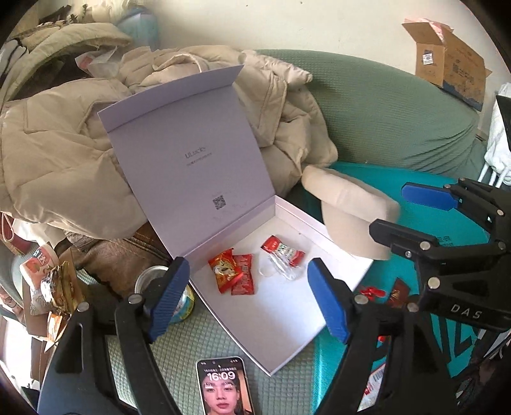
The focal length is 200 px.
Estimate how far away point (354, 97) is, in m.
0.425
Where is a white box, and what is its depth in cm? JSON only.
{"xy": [183, 140], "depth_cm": 27.1}
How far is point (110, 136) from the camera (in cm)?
21.1
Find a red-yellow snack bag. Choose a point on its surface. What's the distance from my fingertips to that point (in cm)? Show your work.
Where the fingertips would meet: pixel (248, 256), depth ≈ 13.1 cm
Red-yellow snack bag: pixel (227, 273), depth ≈ 29.4 cm
Ahead = object depth − fingertip depth = 29.4 − 13.1 = 16.3 cm
Right of the fingertips ≈ -3.3 cm
Down from the fingertips ≈ 7.2 cm
Distance = √(ahead² + right² + down²) = √(16.3² + (-3.3)² + 7.2²) = 18.1 cm
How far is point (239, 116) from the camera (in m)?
0.313
